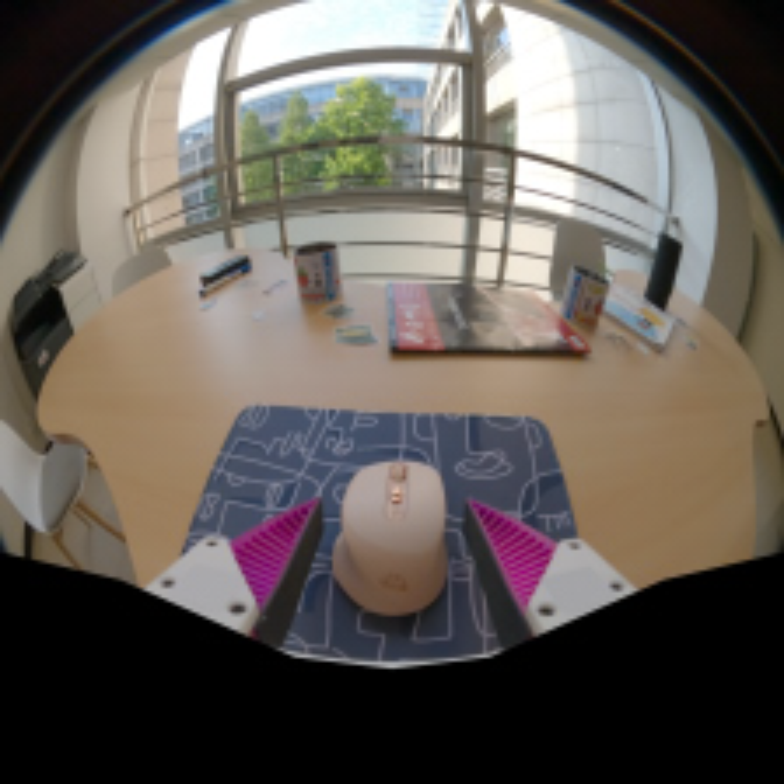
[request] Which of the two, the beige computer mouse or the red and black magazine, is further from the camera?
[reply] red and black magazine
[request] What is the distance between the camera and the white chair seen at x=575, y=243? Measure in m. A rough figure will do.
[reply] 1.14
